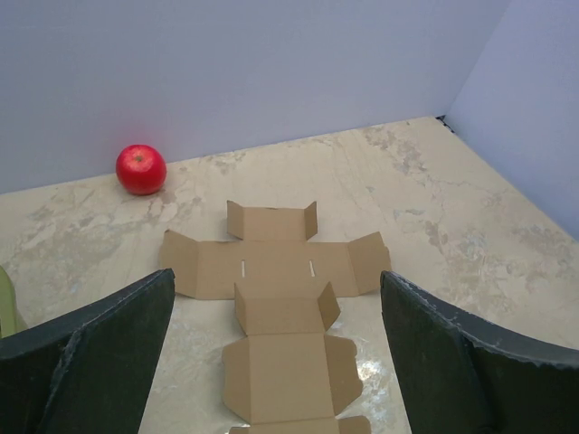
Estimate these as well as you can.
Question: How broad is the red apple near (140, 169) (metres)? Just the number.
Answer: 0.074

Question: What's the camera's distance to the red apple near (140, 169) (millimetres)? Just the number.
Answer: 535

